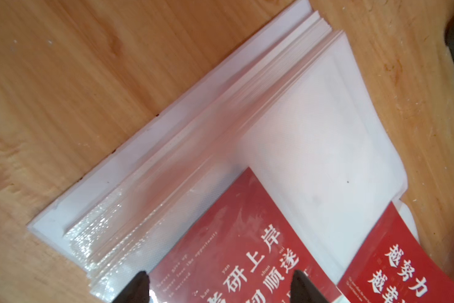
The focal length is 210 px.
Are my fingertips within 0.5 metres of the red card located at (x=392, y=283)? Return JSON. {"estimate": true}
